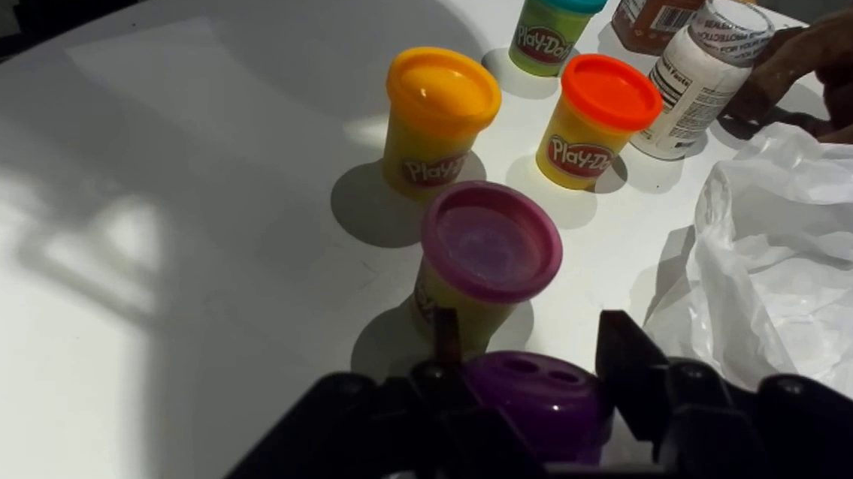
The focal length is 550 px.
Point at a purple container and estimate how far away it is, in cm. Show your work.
Position in the image: (546, 395)
Edge pixels: (500, 352), (600, 450)
Size in the image = sqrt((600 - 500)^2 + (450 - 352)^2) = 140 px
Physical size: about 3.8 cm
Distance = focal length * physical size / size in the image = 550 * 3.8 / 140 = 14.9 cm
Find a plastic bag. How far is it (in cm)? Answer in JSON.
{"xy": [787, 299], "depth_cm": 27.3}
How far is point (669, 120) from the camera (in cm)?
32.1
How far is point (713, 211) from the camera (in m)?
0.231
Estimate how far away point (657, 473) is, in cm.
9.7
